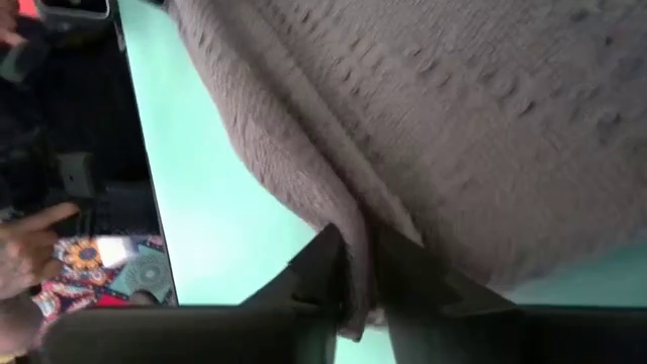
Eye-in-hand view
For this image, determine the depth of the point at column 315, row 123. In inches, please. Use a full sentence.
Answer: In this image, the depth of the point at column 315, row 123 is roughly 5.3 in.
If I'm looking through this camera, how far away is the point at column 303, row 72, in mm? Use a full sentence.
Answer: Along the camera's viewing axis, the point at column 303, row 72 is 147 mm out.
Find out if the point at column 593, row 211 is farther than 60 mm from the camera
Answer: yes
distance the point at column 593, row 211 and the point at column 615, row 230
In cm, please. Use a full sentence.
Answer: In the real scene, the point at column 593, row 211 and the point at column 615, row 230 are separated by 0.6 cm, point to point.
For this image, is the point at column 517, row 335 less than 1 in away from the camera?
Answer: no
